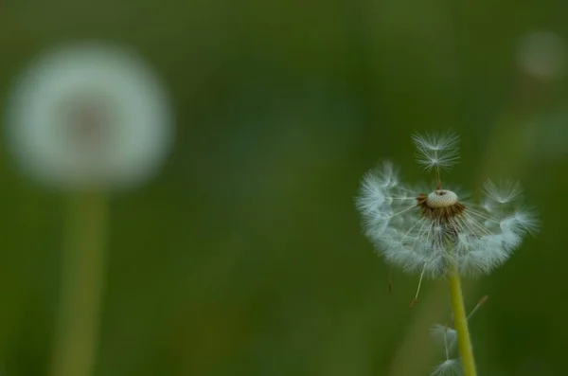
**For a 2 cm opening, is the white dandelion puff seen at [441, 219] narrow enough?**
Nope

